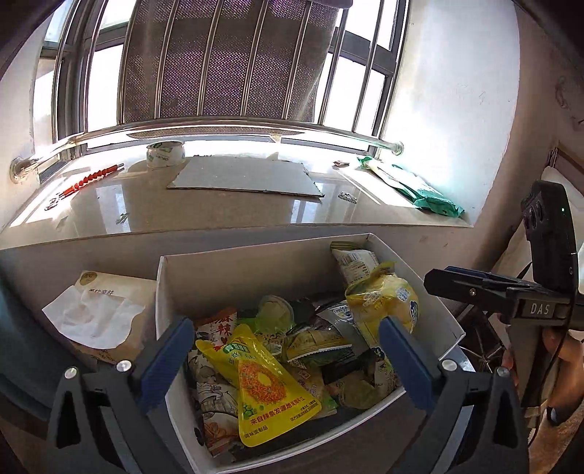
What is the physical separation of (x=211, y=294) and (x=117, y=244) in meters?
0.14

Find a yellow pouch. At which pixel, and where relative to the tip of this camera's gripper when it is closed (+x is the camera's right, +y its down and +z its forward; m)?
[266, 386], offset (-0.018, 0.079, 0.035)

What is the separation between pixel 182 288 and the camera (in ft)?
0.78

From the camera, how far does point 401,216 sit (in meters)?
0.41

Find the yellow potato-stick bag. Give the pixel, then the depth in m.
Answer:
(383, 302), 0.204 m

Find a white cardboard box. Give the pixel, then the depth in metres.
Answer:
(255, 270), 0.266 metres

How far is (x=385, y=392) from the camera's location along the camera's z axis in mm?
207

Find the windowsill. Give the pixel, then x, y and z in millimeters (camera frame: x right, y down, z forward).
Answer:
(227,204), at (-90, -72, 322)

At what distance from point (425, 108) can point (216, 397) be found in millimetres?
971

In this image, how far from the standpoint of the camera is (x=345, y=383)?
23.0cm

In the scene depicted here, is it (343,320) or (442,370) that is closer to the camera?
(442,370)

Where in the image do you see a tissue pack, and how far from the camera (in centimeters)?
(99, 313), 17.1 centimeters

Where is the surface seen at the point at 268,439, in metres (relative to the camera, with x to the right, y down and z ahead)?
(-0.014, 0.139, 0.124)

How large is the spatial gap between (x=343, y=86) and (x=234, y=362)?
0.79 metres

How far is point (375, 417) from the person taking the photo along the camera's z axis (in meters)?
0.21

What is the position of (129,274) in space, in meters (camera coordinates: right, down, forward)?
(-0.221, 0.031, 0.256)

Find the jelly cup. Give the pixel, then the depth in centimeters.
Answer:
(276, 310), 27.3 centimeters

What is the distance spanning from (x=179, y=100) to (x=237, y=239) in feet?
1.69

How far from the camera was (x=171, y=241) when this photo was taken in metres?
0.26

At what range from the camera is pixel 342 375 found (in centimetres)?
23.3

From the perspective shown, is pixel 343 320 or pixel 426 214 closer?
pixel 343 320

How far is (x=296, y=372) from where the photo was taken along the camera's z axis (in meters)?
0.21

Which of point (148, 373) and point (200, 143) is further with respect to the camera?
point (200, 143)
